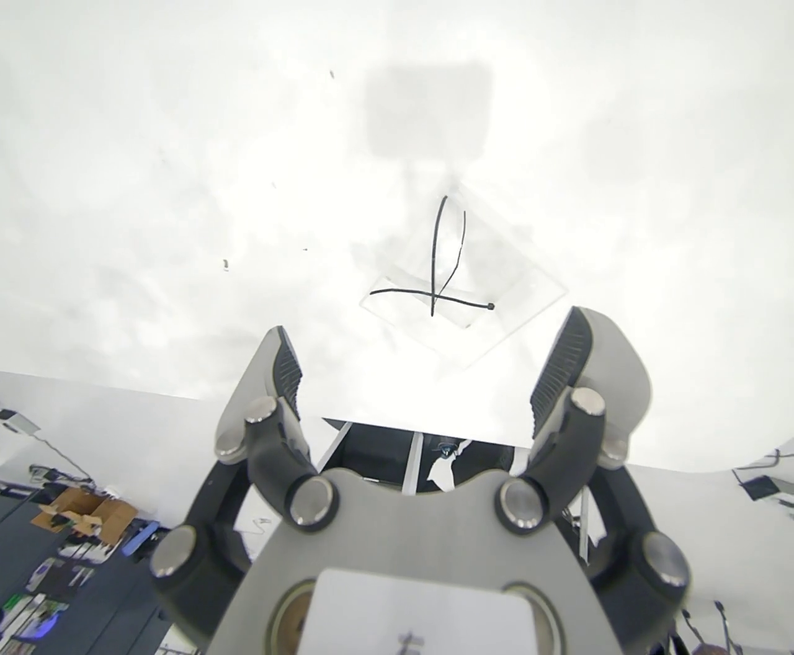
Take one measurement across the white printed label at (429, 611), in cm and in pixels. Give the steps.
True size: about 3.7 cm
Edges: (309, 611), (531, 611)
Apparent size = 531 - 309 = 222 px
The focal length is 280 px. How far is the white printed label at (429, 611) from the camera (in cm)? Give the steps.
Depth = focal length * true size / apparent size = 280 * 3.7 / 222 = 4.7 cm
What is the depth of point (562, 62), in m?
0.132
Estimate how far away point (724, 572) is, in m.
2.041
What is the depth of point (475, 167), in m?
0.163
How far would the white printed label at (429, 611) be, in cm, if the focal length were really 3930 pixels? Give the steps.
Depth = focal length * true size / apparent size = 3930 * 3.7 / 222 = 65.5 cm
